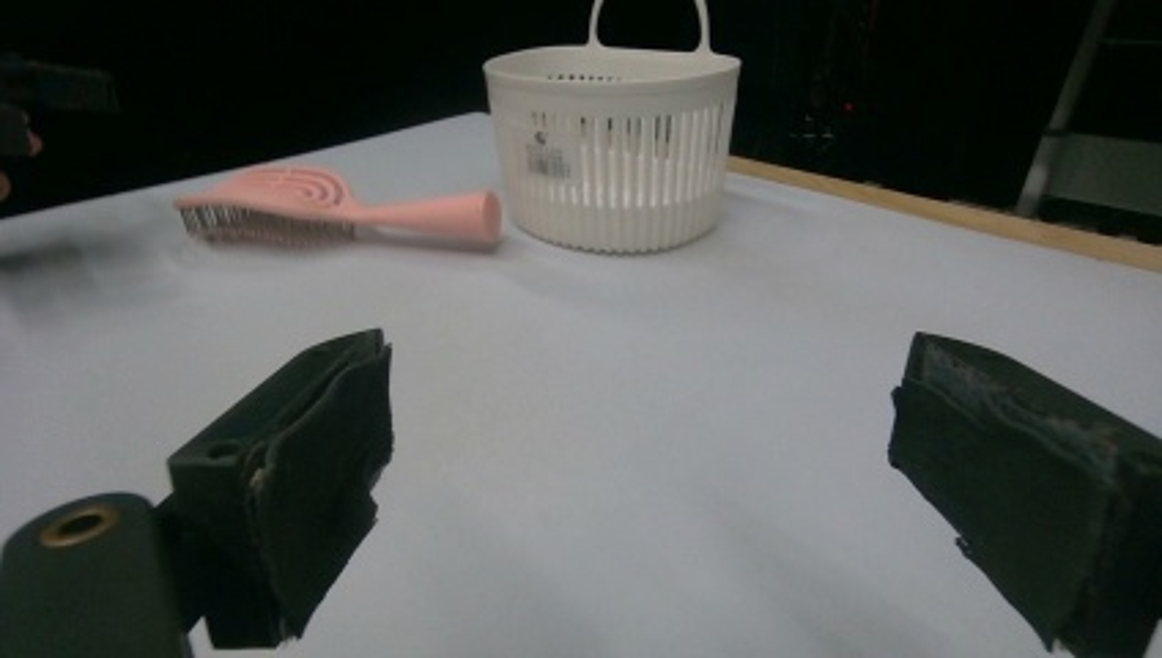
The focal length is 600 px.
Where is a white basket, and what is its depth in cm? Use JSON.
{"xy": [612, 116], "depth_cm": 31.3}
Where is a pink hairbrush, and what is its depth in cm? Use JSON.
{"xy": [291, 206], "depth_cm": 37.7}
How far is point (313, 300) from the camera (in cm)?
33.2
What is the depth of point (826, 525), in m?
0.193
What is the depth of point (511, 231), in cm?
40.3
